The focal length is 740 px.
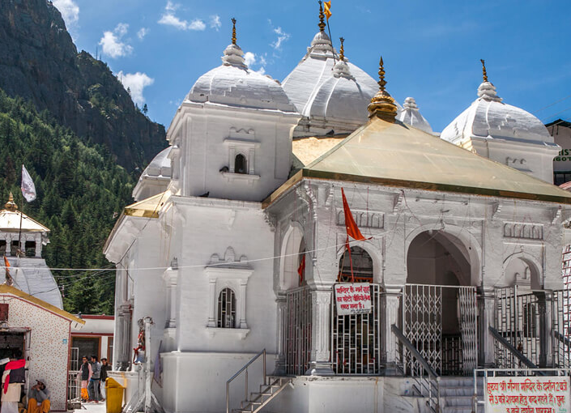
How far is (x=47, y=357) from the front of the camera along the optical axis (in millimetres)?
18887

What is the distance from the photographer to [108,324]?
1561 inches

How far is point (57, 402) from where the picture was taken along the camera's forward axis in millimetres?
18772

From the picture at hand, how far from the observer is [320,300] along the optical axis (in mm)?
16133

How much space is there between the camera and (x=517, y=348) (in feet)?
58.9

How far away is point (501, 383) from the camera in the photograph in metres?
13.7

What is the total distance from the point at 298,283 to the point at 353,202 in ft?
10.5

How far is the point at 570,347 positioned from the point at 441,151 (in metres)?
6.43

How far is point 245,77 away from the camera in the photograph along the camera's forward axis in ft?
65.4

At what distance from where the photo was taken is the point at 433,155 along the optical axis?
18277 millimetres

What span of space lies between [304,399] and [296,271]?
3.92 m

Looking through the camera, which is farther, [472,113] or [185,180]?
[472,113]

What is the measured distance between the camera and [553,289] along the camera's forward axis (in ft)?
58.0

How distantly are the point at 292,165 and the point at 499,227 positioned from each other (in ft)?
18.5

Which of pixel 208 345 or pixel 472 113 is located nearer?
pixel 208 345

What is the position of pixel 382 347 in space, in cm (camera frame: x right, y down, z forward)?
(216, 314, 1648)

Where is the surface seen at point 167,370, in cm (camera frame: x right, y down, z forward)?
(-298, 413, 1862)

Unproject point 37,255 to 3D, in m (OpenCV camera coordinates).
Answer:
(-9.67, 1.91, 28.82)

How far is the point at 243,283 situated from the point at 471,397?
248 inches

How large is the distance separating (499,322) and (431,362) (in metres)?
2.10
